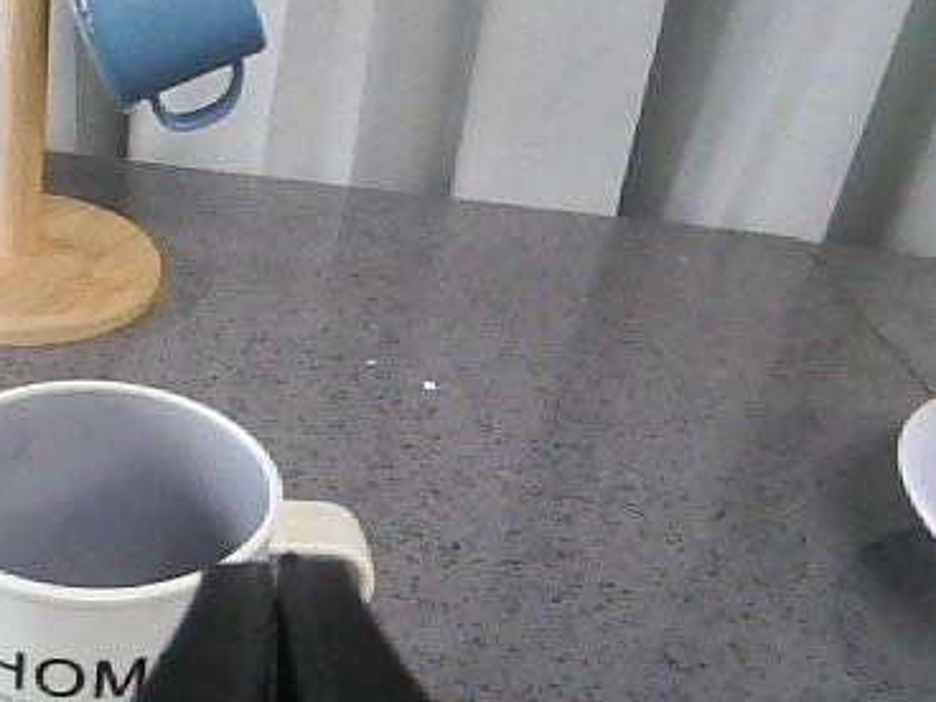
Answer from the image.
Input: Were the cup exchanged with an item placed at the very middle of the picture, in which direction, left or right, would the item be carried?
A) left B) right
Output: A
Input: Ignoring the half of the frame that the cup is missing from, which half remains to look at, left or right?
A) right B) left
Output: B
